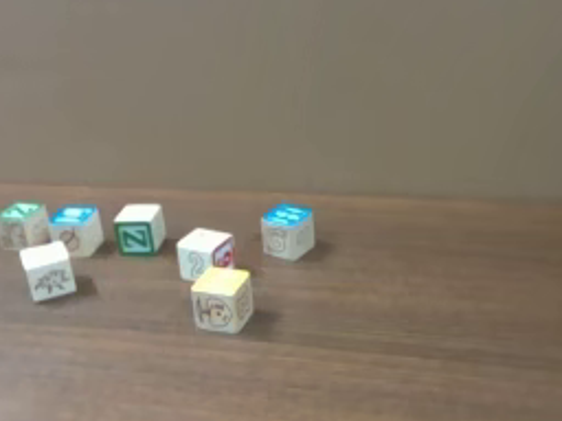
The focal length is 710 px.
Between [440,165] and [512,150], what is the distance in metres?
0.063

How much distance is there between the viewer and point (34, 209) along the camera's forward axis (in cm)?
59.2

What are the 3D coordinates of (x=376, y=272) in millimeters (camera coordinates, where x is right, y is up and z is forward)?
(71, -46, 515)

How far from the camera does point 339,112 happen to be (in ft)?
2.031

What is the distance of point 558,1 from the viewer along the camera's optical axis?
1.750 ft

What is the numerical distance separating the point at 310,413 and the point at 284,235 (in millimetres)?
179

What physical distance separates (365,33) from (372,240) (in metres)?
0.170

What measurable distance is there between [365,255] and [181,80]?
239 millimetres

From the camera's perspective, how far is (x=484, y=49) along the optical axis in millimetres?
564

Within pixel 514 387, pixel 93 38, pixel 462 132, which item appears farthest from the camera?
pixel 93 38

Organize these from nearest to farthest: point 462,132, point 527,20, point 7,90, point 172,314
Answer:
point 172,314 → point 527,20 → point 462,132 → point 7,90

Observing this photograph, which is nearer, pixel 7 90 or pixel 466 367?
pixel 466 367

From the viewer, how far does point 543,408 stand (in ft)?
1.210

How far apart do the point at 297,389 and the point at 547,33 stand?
343 mm

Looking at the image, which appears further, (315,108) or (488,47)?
(315,108)

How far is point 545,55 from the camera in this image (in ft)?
1.815

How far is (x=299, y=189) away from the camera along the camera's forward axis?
661 millimetres

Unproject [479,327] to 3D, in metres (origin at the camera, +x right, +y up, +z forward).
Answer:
(0.126, -0.074, 0.441)

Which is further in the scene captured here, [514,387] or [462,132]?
[462,132]

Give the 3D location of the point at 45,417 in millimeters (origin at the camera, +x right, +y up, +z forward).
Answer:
(-129, -115, 401)

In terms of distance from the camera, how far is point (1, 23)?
0.666 metres

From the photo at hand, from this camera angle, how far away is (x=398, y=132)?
61.2 cm

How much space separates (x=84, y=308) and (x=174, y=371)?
109mm
